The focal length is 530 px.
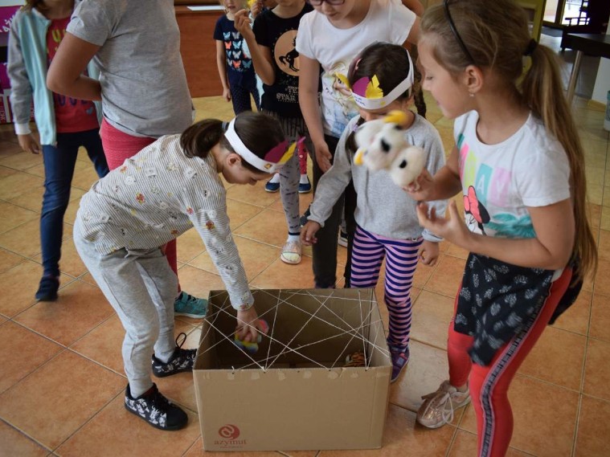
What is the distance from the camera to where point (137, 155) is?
1339mm

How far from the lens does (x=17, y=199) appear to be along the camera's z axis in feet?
9.21

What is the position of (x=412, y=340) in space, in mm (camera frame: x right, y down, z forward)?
(381, 398, 1862)

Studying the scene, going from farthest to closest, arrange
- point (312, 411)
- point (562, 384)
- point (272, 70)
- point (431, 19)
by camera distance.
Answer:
point (272, 70), point (562, 384), point (312, 411), point (431, 19)

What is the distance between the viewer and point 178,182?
48.4 inches

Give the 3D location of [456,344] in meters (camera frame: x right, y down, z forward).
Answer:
(0.39, 0.30, 1.35)

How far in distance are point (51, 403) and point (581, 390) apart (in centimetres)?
165

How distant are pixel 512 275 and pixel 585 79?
16.7 feet

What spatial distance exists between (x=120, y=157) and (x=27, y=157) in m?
2.09

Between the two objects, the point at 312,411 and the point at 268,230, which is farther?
the point at 268,230

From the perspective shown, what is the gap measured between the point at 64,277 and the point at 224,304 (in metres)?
0.99

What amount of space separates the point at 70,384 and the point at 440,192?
4.22 feet

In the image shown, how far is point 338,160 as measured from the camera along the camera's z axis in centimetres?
152

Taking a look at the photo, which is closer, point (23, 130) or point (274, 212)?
point (23, 130)

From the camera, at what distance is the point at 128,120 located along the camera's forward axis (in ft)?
5.01

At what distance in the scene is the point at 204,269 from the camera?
227 cm

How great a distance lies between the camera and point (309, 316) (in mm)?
1607

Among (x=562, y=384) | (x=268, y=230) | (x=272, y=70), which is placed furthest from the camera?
(x=268, y=230)

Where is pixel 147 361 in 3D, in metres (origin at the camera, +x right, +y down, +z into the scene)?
(-0.44, 0.37, 1.47)

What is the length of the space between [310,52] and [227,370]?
0.98m

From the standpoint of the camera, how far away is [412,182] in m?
1.11

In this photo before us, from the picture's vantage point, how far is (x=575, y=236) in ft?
3.30

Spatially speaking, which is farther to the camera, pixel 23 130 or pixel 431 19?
pixel 23 130
